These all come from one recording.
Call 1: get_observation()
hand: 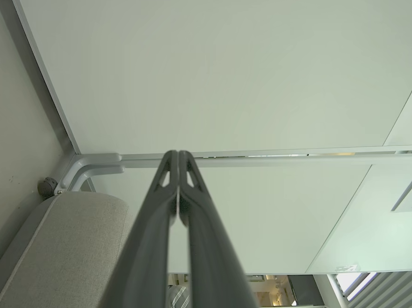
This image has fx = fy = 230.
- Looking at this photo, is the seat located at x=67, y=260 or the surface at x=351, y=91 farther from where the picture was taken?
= surface at x=351, y=91
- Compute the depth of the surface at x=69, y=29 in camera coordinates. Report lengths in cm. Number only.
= 55.9
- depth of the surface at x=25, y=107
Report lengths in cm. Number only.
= 62.8
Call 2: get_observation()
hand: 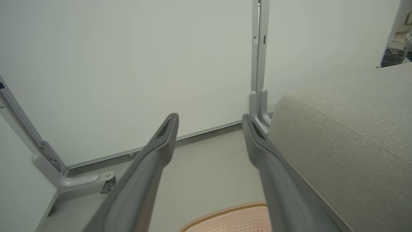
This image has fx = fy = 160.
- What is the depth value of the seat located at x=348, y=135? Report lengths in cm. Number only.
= 35.7
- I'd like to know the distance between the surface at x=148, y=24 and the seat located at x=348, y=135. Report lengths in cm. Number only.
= 68.4
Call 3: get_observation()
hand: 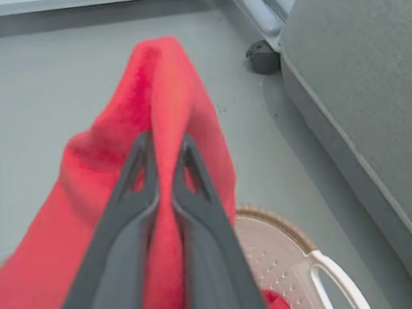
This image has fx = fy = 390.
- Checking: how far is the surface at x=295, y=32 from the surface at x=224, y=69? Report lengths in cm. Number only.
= 18.8
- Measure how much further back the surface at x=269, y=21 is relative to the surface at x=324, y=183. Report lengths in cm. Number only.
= 9.4
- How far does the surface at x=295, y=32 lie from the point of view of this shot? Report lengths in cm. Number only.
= 52.9
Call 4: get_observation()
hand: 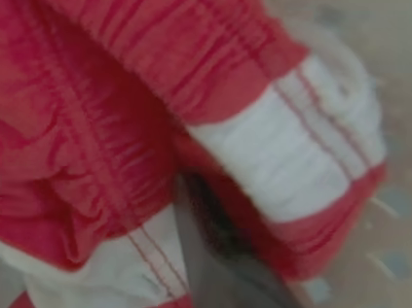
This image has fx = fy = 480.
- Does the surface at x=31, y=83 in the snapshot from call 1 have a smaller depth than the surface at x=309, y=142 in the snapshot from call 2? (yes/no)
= No
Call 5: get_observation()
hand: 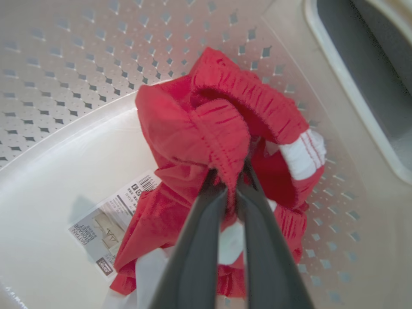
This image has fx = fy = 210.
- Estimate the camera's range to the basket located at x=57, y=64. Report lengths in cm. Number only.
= 11.7
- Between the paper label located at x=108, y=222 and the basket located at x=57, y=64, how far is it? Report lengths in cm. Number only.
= 14.1
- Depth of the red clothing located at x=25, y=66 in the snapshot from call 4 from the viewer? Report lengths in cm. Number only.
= 8.1
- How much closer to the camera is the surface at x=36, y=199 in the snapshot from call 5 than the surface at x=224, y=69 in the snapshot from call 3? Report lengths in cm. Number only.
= 50.5
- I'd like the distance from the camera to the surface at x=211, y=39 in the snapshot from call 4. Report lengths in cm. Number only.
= 7.2
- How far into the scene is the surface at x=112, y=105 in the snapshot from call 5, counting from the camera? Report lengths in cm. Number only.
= 18.0
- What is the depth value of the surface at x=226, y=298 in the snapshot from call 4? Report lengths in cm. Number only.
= 7.6
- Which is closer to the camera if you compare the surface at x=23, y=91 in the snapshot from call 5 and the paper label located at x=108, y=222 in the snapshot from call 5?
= surface at x=23, y=91 in the snapshot from call 5
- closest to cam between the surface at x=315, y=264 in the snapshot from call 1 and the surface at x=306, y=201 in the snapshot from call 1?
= surface at x=306, y=201 in the snapshot from call 1
